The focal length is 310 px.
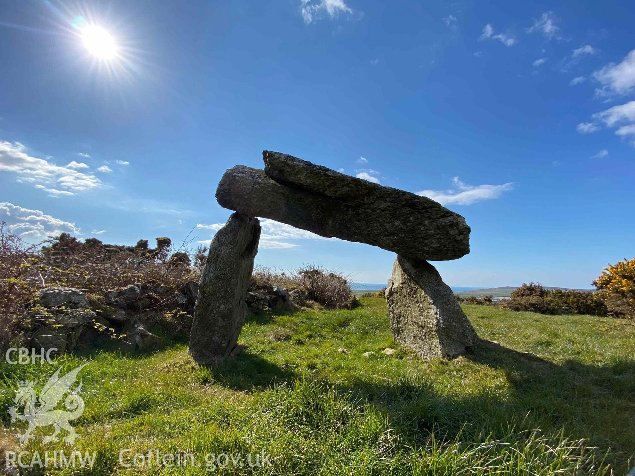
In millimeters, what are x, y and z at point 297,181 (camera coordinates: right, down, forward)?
(-419, -1180, 6418)

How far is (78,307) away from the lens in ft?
23.8

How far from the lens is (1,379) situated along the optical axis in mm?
4335

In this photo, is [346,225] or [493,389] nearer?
[493,389]

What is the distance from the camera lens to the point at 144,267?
10558 millimetres

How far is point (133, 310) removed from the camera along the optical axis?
885cm

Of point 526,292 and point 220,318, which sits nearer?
point 220,318

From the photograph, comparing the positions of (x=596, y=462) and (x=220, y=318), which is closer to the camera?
(x=596, y=462)

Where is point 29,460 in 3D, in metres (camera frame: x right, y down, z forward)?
(-2.67, 2.06, 2.85)

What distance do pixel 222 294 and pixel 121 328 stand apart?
344 centimetres

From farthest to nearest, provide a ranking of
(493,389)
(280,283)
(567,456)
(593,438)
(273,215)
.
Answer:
1. (280,283)
2. (273,215)
3. (493,389)
4. (593,438)
5. (567,456)

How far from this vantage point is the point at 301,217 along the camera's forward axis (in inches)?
269

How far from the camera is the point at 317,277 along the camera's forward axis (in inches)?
676

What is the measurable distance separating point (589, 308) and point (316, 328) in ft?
50.7

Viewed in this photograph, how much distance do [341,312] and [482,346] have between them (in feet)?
21.8

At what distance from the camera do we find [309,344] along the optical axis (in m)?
8.90

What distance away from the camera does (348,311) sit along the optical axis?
1369 centimetres

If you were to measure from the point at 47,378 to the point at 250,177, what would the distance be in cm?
469

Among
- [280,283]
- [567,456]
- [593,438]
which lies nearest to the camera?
[567,456]

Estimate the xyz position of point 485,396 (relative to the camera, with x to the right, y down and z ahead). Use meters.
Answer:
(2.39, 2.26, 4.37)

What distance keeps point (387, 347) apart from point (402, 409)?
15.8 ft

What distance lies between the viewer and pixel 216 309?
679cm

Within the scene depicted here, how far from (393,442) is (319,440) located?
76cm
